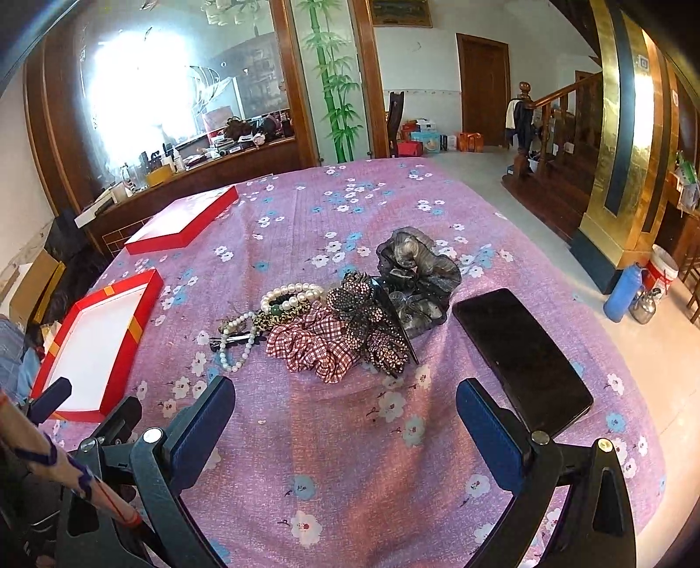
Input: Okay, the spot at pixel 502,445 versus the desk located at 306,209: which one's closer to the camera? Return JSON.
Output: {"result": "spot at pixel 502,445"}
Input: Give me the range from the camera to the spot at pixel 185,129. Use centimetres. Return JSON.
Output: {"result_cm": 79.4}
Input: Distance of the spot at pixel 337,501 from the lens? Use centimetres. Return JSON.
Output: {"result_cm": 14.9}
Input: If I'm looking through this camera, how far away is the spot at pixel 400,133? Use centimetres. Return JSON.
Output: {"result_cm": 336.6}
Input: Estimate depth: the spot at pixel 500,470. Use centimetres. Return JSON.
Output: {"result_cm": 6.4}
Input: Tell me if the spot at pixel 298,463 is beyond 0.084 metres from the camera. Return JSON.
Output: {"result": true}
